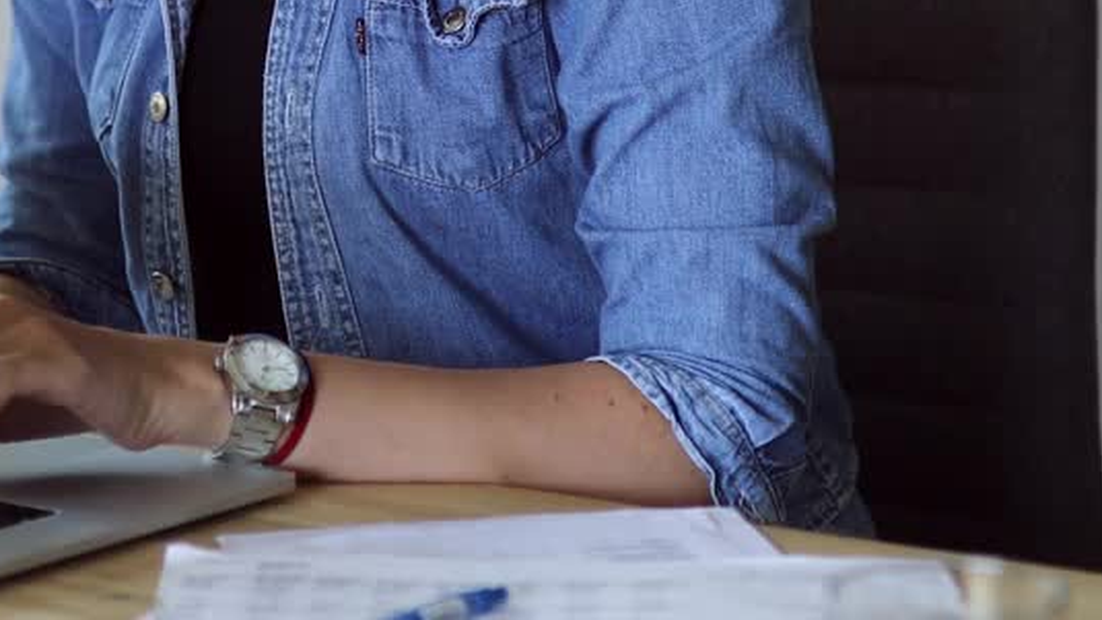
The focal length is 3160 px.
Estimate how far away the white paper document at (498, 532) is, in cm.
114.3
